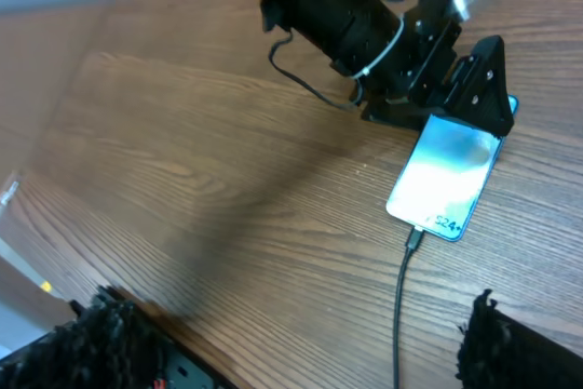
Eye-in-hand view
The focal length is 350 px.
how much distance between gripper fingers and the phone
(Unit: inches)
Answer: 11.7
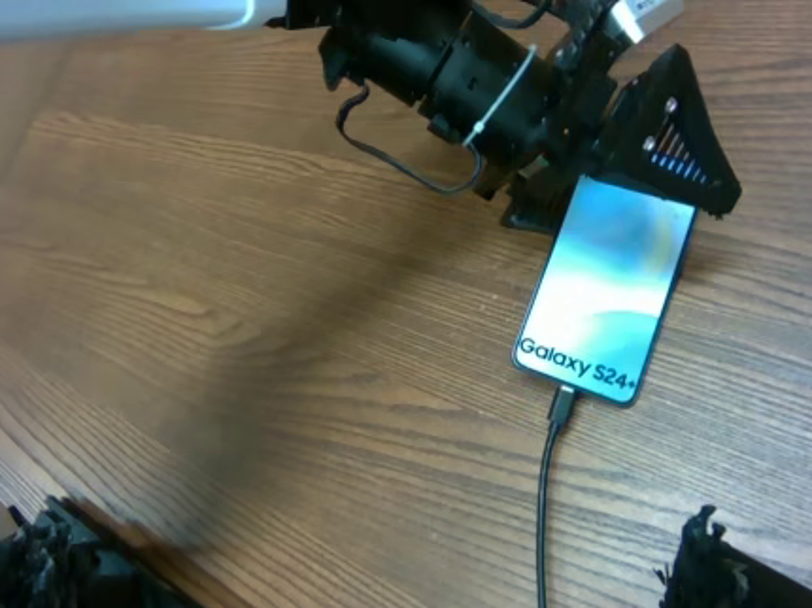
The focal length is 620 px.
how much distance between gripper fingers and the phone
(Unit: inches)
Answer: 11.9
